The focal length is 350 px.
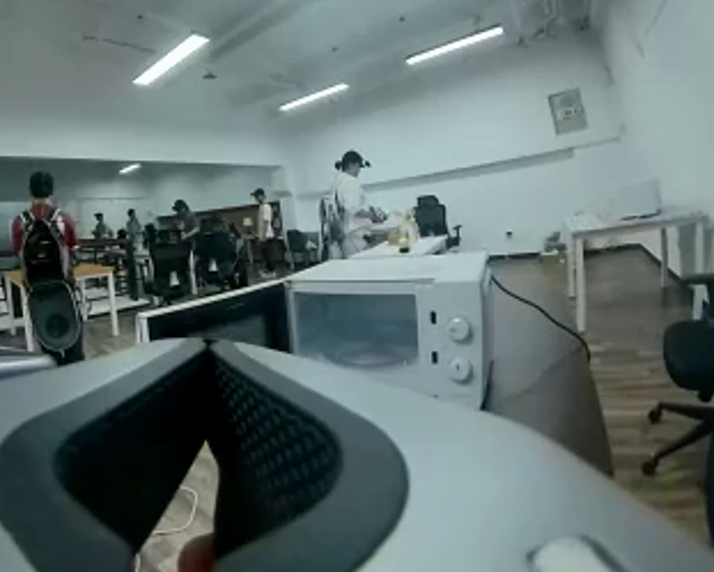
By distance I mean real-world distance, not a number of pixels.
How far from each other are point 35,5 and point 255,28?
262.2cm

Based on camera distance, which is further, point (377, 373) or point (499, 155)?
point (499, 155)

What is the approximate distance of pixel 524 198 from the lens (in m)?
5.298

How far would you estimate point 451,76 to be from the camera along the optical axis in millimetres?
5036

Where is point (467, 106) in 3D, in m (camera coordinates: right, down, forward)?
(1.847, -2.569, 5.115)

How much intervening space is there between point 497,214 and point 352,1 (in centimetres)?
370.9

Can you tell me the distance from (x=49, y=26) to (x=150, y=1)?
134.9 cm

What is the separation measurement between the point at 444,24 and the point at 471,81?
1166 mm

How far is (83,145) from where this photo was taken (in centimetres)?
328.9

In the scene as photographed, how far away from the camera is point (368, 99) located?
559.4 centimetres

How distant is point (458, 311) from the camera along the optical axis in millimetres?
686

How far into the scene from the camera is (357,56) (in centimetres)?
449.0

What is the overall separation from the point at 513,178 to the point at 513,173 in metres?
0.067

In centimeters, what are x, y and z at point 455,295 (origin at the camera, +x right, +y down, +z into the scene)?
(17.7, 1.9, 67.8)

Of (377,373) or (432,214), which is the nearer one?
(377,373)

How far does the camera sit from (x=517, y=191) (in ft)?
17.418

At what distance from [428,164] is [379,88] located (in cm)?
151.4

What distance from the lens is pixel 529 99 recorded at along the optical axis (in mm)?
4797

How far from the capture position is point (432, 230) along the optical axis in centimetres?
496.6

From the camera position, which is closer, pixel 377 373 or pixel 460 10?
pixel 377 373

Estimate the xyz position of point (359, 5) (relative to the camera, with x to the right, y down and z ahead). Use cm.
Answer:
(29.1, -320.3, 338.1)
